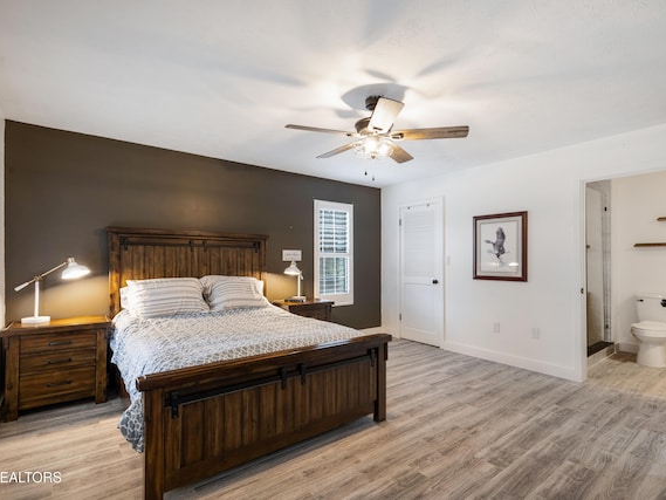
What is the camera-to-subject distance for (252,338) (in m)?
2.40

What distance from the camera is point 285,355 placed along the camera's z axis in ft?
7.20

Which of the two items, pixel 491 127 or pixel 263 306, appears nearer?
pixel 491 127

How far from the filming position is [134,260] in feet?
11.6

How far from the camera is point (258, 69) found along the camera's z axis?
219 centimetres

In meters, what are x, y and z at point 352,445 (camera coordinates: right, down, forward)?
(0.13, 1.32, 2.36)

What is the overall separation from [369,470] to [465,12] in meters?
2.53

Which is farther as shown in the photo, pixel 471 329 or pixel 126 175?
pixel 471 329

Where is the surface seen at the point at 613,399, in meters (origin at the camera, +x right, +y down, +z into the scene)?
(2.50, 1.34, 3.13)

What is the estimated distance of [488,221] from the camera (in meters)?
4.36

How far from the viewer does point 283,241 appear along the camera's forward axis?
4.70m

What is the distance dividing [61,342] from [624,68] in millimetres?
4491

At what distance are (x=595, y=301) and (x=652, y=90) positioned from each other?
3.19 meters

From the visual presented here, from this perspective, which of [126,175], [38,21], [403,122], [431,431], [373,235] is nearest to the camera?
[38,21]

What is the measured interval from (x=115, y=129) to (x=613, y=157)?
15.5ft

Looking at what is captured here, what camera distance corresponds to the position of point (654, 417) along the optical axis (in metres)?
2.78

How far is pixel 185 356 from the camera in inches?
79.6

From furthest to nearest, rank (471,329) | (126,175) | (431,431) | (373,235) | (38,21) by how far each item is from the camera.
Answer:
(373,235)
(471,329)
(126,175)
(431,431)
(38,21)

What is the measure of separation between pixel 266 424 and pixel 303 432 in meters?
0.30

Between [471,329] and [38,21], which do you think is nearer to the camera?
[38,21]

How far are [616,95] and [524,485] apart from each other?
2.69 metres

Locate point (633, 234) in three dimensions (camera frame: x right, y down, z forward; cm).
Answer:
(392, -20, 457)

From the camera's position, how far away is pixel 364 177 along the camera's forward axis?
5.06 m
